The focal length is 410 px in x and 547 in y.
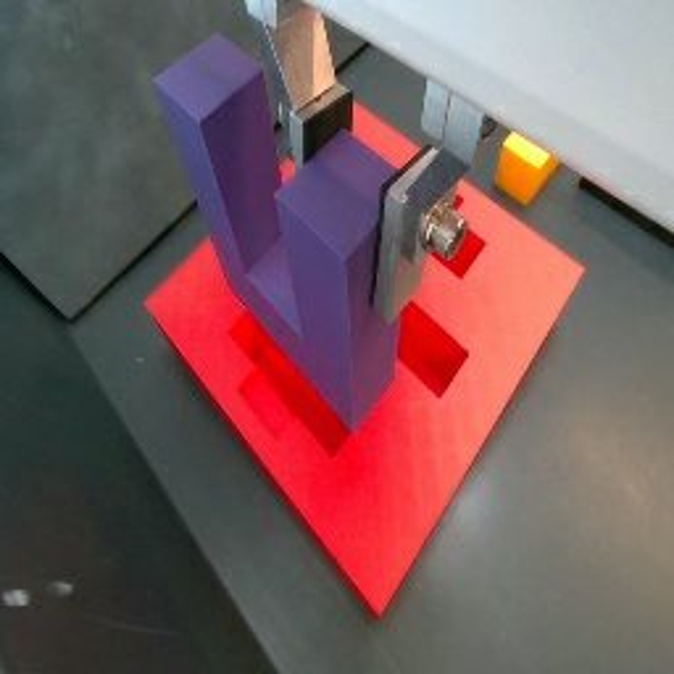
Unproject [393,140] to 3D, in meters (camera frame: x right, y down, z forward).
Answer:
(0.056, -0.130, 0.357)

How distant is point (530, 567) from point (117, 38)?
1.517 ft

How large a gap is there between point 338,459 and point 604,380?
21.9 cm

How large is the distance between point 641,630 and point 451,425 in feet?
0.489

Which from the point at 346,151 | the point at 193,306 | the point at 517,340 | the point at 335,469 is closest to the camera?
the point at 346,151

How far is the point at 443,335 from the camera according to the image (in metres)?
0.286

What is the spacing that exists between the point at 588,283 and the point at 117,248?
0.421 metres

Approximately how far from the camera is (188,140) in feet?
0.534

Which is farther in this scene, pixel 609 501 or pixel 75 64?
pixel 75 64

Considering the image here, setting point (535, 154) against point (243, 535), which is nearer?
point (243, 535)

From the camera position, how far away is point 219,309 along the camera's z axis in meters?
0.301

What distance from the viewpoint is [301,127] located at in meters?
0.130

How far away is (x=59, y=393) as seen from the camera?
286mm

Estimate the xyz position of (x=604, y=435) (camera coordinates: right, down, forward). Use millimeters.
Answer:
(201, 53, 299)

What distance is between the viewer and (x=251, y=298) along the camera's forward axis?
0.705 ft

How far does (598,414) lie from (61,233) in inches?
17.87

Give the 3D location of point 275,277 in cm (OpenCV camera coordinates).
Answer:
(-2.6, -2.2, 19.9)

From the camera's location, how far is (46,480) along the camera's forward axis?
218 mm

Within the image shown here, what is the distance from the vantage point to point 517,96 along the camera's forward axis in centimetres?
6.6

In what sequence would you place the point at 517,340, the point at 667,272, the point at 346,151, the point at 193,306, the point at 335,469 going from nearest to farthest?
the point at 346,151
the point at 335,469
the point at 517,340
the point at 193,306
the point at 667,272

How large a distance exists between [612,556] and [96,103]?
1.586ft

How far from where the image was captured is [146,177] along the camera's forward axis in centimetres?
38.8

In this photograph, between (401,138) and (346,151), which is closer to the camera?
(346,151)
